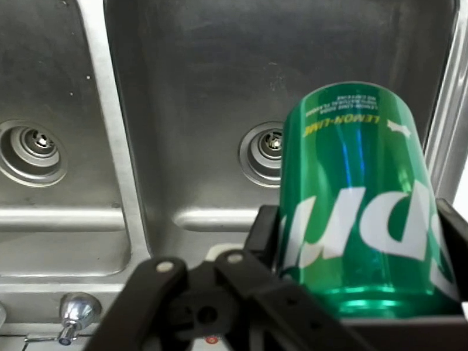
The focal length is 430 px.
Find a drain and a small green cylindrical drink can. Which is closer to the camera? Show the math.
Drain: at (27, 155), depth ≈ 68.5 cm
Small green cylindrical drink can: at (363, 252), depth ≈ 12.3 cm
Comparison: 12.3 < 68.5
Closer: small green cylindrical drink can
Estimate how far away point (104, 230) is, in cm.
68.9
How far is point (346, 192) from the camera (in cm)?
13.6
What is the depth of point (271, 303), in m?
0.09
